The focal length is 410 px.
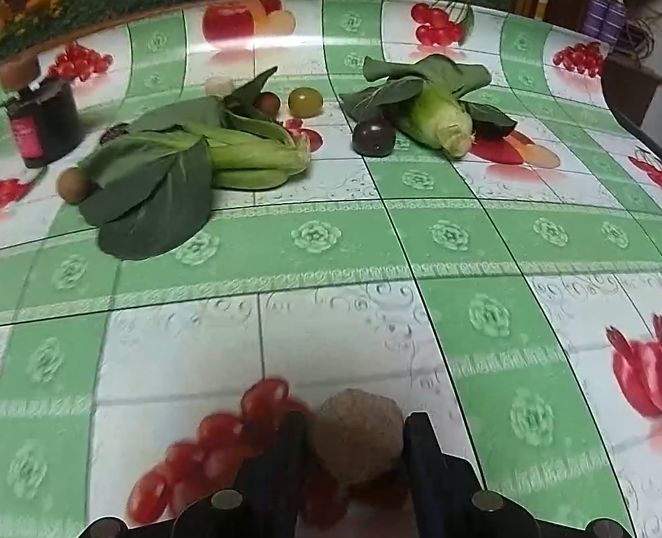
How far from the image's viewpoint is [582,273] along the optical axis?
0.635 feet

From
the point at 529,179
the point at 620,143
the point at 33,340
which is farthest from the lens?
the point at 620,143

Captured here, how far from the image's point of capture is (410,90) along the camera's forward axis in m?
0.251

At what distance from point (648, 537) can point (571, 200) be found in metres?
0.216

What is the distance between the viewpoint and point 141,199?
0.634 feet

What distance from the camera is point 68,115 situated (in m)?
0.256

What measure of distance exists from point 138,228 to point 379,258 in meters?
0.120

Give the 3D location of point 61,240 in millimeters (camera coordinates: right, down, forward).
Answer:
(-152, -22, 195)

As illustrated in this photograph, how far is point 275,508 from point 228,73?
0.378 m

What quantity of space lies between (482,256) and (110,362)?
17.7cm

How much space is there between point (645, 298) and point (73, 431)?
0.949ft

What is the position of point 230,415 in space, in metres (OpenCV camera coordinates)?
(-0.036, 0.050, 0.132)

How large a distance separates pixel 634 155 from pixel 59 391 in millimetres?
506

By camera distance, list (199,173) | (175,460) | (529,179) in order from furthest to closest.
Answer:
1. (529,179)
2. (199,173)
3. (175,460)

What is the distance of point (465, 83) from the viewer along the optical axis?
11.07 inches

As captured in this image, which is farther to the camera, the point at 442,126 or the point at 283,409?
the point at 442,126

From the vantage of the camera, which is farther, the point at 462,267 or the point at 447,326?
the point at 462,267

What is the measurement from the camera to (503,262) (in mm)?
193

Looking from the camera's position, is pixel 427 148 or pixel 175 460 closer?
pixel 175 460

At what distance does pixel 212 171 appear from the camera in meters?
0.209

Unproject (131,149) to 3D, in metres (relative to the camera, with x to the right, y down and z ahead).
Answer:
(-0.114, -0.072, 0.209)

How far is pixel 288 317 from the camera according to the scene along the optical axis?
16.3cm

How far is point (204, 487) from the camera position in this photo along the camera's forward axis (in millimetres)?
113
